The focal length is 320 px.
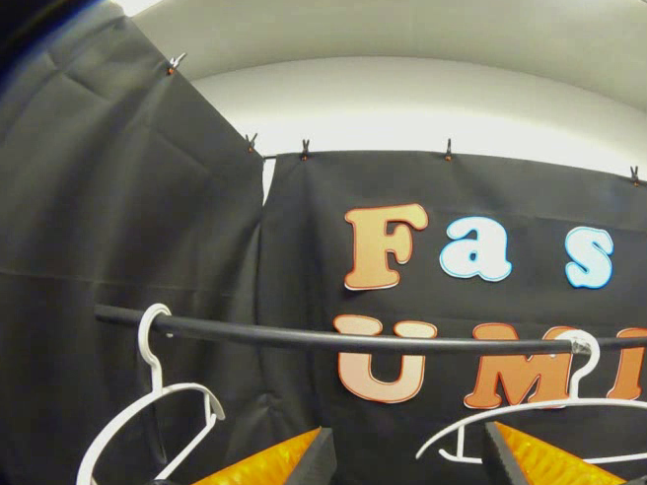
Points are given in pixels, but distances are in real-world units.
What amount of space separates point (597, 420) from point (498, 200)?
36.39 inches

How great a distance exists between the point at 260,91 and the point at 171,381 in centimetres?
209.3

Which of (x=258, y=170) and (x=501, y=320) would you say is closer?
(x=501, y=320)

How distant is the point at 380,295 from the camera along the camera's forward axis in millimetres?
953

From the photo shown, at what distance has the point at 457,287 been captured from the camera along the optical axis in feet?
2.862

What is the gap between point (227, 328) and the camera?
0.838 feet

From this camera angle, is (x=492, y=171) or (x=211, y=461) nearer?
(x=211, y=461)

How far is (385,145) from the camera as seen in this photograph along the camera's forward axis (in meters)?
1.267

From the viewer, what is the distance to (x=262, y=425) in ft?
2.867

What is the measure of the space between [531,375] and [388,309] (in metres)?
0.498

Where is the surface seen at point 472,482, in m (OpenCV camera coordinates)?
(0.438, 0.907, 0.666)

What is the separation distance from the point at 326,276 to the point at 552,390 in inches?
32.91

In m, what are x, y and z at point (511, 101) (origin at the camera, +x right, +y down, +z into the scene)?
(1.014, -1.015, 1.458)

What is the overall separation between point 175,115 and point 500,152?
3.805 feet

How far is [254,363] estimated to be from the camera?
3.119 ft

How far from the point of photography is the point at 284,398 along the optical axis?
92.5cm

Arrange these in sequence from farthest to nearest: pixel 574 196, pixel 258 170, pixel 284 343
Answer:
pixel 258 170 → pixel 574 196 → pixel 284 343

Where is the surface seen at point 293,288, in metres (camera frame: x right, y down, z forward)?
(-0.107, 0.175, 1.076)

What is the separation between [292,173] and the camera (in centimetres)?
126.1

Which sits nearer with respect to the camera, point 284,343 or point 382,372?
point 284,343

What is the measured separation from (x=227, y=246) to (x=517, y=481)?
1024 millimetres

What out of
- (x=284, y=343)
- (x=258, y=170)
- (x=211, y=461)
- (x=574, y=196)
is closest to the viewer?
(x=284, y=343)

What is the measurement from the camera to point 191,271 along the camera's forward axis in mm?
830
